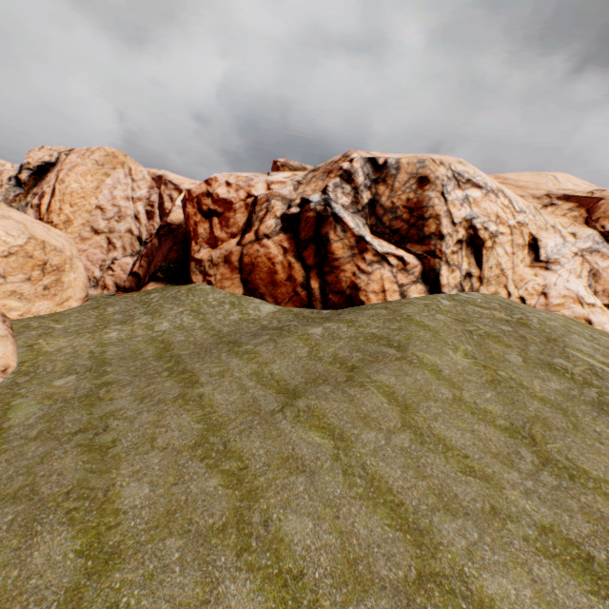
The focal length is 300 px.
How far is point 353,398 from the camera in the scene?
1154 centimetres

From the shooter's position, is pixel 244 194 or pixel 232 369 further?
pixel 244 194

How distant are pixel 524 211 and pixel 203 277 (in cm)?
2924

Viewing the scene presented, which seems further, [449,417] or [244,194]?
[244,194]

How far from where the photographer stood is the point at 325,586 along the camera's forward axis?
5.98 meters

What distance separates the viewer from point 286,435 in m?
9.76

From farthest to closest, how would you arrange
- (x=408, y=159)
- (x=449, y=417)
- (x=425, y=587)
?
(x=408, y=159)
(x=449, y=417)
(x=425, y=587)

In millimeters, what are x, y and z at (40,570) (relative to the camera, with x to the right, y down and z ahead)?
(-5162, 5200, 5953)

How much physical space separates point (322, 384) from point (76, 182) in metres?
66.1

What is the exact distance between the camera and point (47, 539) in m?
6.54

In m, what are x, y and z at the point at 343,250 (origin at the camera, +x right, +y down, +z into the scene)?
(3.03, -4.12, 23.36)

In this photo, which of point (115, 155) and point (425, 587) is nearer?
point (425, 587)

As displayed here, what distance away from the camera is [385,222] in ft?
82.4

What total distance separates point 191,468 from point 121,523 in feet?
6.38

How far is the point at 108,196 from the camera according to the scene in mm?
56250

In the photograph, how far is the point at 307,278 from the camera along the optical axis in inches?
968

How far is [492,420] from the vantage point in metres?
11.4

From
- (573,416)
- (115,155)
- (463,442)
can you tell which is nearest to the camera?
(463,442)

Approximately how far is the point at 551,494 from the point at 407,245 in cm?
1835

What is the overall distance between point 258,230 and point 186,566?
23.3m

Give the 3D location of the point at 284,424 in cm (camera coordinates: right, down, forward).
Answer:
(-66, 405, 1024)

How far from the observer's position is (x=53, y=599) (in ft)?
18.1

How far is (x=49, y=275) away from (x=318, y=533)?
92.3 feet
